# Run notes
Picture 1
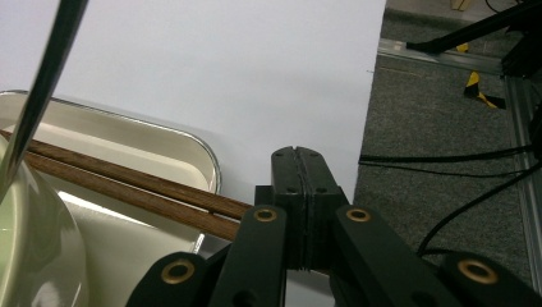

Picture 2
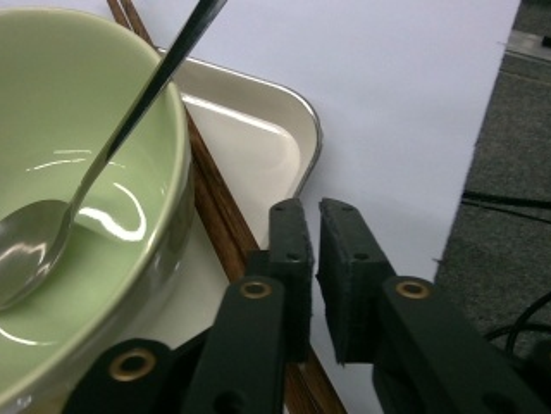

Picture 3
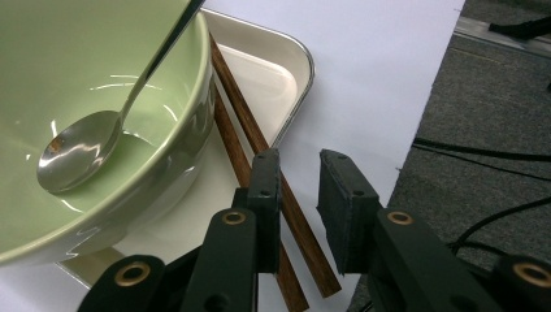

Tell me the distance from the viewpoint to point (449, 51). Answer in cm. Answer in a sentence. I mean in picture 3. Along the camera's viewing axis, point (449, 51) is 94.4 cm out.
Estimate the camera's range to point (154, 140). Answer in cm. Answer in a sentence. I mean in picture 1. The z-distance from the camera to point (154, 140) is 13.8 cm.
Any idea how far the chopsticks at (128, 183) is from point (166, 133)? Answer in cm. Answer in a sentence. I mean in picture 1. The vector from the chopsticks at (128, 183) to point (166, 133) has a length of 3.4 cm.
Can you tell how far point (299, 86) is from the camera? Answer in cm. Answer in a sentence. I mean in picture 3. The camera is separated from point (299, 86) by 15.7 cm.
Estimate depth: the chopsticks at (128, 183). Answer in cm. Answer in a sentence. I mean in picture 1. The chopsticks at (128, 183) sits 10.7 cm from the camera.
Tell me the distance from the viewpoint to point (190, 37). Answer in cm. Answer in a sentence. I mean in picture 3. Point (190, 37) appears at a camera distance of 10.6 cm.
